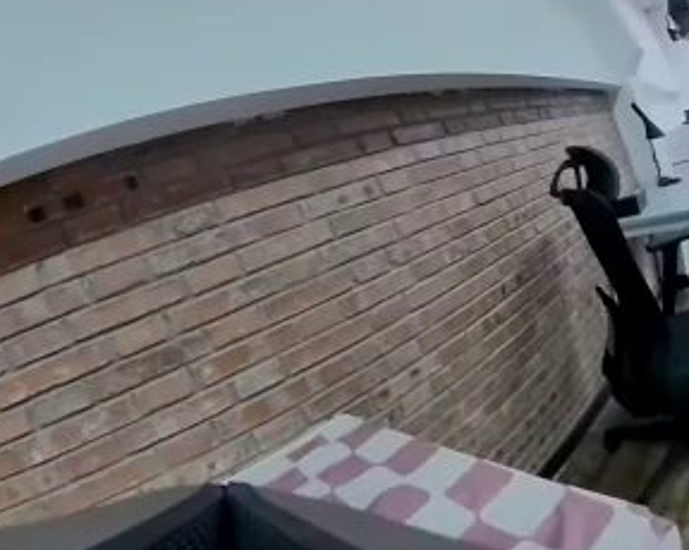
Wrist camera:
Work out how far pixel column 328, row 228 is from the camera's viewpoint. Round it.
about 84 cm
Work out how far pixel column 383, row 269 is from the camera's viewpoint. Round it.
about 91 cm
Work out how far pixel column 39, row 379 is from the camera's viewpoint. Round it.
about 46 cm
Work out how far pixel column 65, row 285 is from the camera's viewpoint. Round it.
about 51 cm
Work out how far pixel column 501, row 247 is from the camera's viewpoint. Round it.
about 119 cm
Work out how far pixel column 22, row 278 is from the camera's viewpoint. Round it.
about 47 cm
